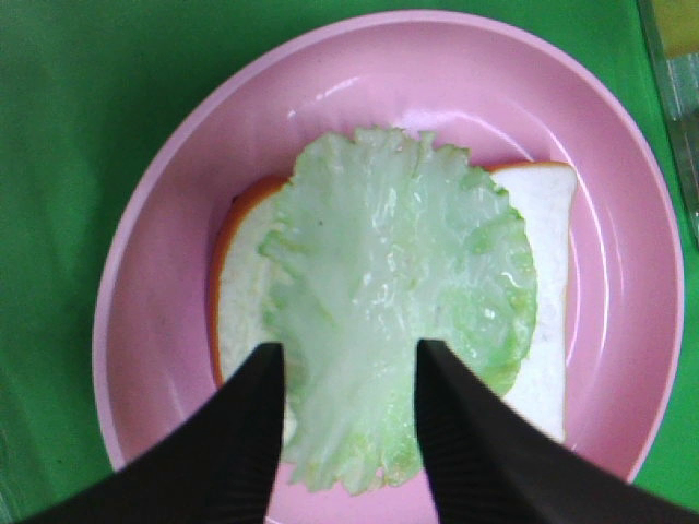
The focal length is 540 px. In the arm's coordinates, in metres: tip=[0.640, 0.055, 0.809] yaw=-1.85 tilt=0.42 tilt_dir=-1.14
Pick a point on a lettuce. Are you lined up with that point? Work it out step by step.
Lettuce: pixel (397, 245)
Spot straight below the gripper: (299, 331)
Error right in the image ≈ 0.031 m
Error up in the image ≈ 0.025 m
Image right, in the arm's axes = (cos(yaw), sin(yaw)) = (cos(-1.85), sin(-1.85)) = (-0.276, -0.961)
Image up, in the arm's axes = (-sin(yaw), cos(yaw)) = (0.961, -0.276)
Move = error right × image right + error up × image up = 0.031 × (-0.276, -0.961) + 0.025 × (0.961, -0.276) = (0.015, -0.037) m
Target = tip + move = (0.640, 0.055) + (0.015, -0.037) = (0.655, 0.018) m
Length of the move = √(0.015² + (-0.037)²) = 0.040 m
Lined up (within 0.02 m)? 0.040 ≥ 0.02, so no
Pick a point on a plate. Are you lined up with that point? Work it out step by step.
Plate: pixel (464, 76)
Spot straight below the gripper: (299, 331)
Error right in the image ≈ 0.063 m
Error up in the image ≈ 0.082 m
Image right, in the arm's axes = (cos(yaw), sin(yaw)) = (cos(-1.85), sin(-1.85)) = (-0.276, -0.961)
Image up, in the arm's axes = (-sin(yaw), cos(yaw)) = (0.961, -0.276)
Move = error right × image right + error up × image up = 0.063 × (-0.276, -0.961) + 0.082 × (0.961, -0.276) = (0.061, -0.083) m
Target = tip + move = (0.640, 0.055) + (0.061, -0.083) = (0.701, -0.028) m
Length of the move = √(0.061² + (-0.083)²) = 0.103 m
Lined up (within 0.02 m)? 0.103 ≥ 0.02, so no
